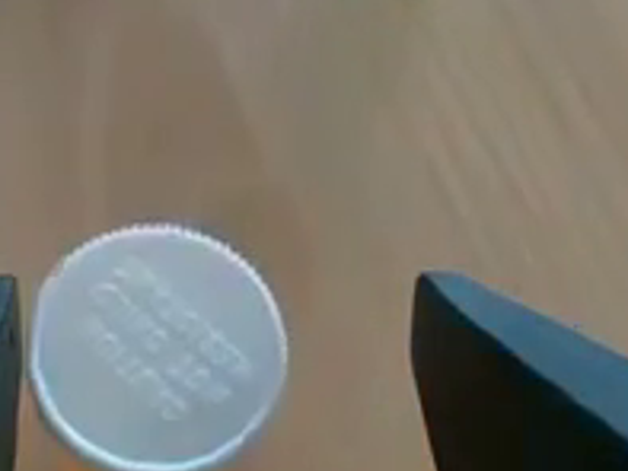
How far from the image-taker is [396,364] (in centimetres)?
17.3

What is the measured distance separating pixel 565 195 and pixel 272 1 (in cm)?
6.4

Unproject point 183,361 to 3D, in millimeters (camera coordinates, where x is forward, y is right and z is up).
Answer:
(108, -14, -13)

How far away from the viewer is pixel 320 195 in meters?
0.183

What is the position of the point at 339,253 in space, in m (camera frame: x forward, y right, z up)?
(0.179, 0.003, -0.003)

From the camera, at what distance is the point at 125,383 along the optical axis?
0.346ft

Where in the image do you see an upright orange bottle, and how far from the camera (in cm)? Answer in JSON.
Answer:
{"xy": [154, 380], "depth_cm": 10.6}

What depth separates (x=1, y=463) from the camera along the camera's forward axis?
0.301ft

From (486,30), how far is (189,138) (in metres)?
0.063

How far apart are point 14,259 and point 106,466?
0.073m

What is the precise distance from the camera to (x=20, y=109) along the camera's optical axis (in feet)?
0.590

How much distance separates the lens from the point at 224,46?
0.631 feet

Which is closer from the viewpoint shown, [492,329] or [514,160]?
[492,329]

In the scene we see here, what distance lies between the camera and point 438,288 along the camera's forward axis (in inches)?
4.17

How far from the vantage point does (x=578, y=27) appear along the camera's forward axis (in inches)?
8.24

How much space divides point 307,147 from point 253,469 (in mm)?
58
